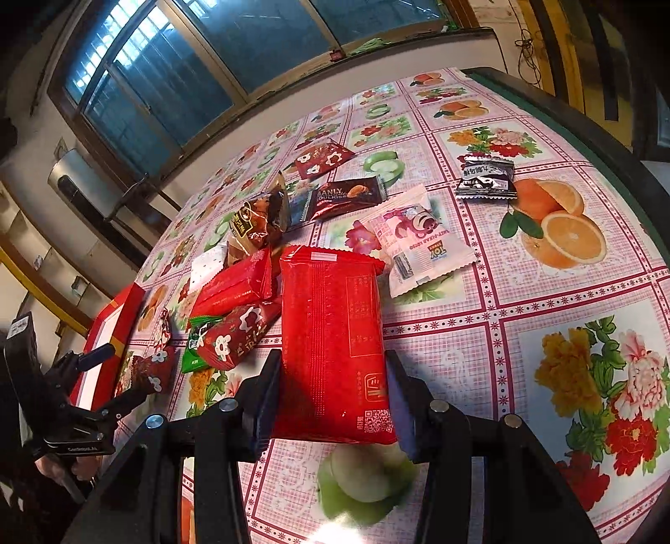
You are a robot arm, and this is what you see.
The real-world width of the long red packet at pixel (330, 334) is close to 4.6 centimetres.
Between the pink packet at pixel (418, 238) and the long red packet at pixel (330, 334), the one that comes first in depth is the long red packet.
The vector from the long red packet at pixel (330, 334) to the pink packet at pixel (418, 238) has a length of 7.4 centimetres.
